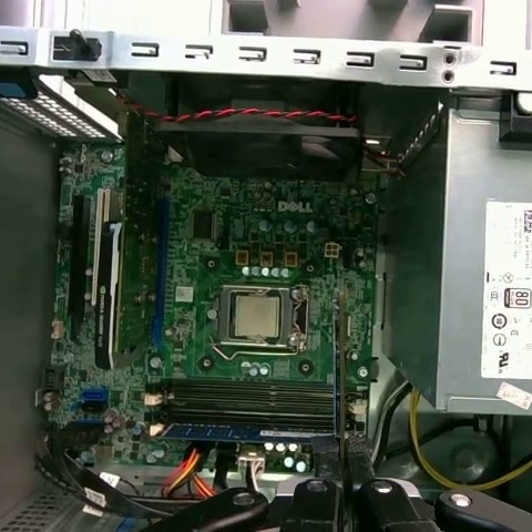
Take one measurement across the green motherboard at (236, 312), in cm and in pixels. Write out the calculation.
Real size ≈ 24.1 cm
Edges: (55, 299), (372, 322)
Size in the image = √((372 − 55)² + (322 − 299)²) = 318 px
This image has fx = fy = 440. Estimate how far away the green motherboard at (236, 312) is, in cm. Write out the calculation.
Depth = focal length × real size ÷ size in the image = 440 × 24.1 ÷ 318 = 33.3 cm
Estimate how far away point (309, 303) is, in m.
0.332
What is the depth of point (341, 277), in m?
0.334
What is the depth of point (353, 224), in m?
0.334
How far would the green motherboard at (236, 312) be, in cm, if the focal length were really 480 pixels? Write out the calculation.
Depth = focal length × real size ÷ size in the image = 480 × 24.1 ÷ 318 = 36.4 cm
